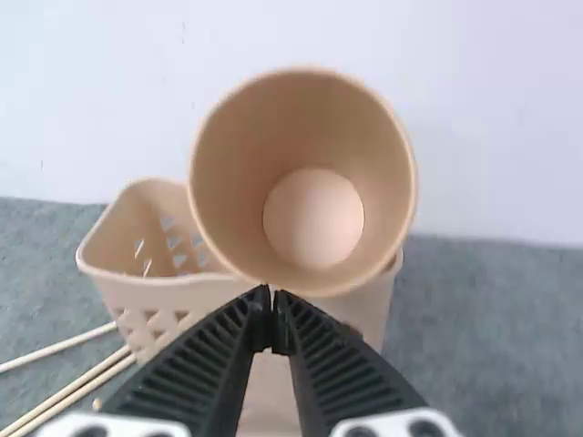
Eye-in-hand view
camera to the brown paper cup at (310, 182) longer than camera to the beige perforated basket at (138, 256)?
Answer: Nope
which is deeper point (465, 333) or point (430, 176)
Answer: point (430, 176)
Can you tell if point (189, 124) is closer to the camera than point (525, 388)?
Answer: Nope
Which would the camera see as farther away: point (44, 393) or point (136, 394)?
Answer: point (44, 393)
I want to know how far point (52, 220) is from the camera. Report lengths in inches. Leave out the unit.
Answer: 18.1
